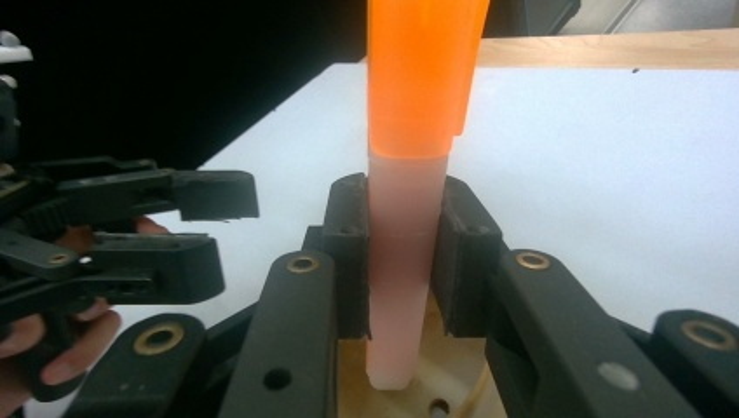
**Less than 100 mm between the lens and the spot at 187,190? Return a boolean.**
False

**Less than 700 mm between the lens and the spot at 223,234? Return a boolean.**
True

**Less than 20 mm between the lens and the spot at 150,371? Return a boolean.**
False

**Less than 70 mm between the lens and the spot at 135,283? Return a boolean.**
False

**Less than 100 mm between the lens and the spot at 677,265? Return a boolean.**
False

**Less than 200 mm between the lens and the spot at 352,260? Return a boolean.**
True

